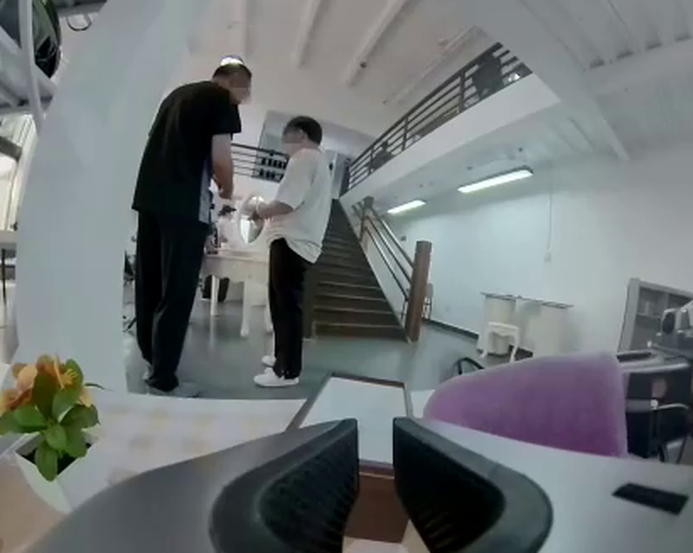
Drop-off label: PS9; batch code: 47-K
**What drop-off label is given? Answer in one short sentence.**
The drop-off label is PS9.

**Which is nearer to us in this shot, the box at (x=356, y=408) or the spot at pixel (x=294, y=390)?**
The box at (x=356, y=408), it seems.

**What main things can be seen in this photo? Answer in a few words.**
Two people, a staircase, a potted plant, a purple chair back, tables

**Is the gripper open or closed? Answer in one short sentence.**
The gripper is open, with a gap between its two jaws.

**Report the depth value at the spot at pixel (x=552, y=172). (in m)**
That's 2.57 m.

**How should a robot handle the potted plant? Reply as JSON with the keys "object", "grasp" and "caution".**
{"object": "potted plant", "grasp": "hold the pot, not the leaves or petals", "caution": "grip gently and keep it upright"}

